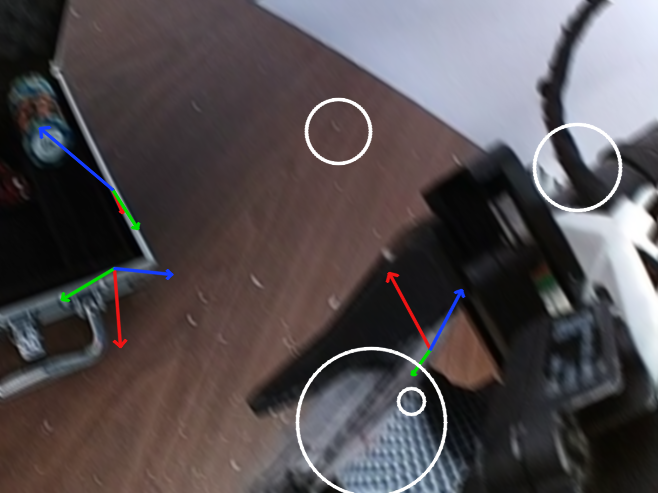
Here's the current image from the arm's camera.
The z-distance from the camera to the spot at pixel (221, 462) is 33.2 cm.
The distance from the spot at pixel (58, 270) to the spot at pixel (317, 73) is 41.5 cm.
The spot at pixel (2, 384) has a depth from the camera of 28.2 cm.
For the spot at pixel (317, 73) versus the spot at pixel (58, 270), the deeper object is the spot at pixel (317, 73).
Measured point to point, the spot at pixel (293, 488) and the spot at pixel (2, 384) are 27.6 cm apart.
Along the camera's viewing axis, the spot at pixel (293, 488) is 8.9 cm out.
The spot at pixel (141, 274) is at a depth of 35.4 cm.
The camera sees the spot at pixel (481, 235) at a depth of 13.7 cm.
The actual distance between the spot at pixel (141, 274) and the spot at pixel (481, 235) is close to 27.5 cm.
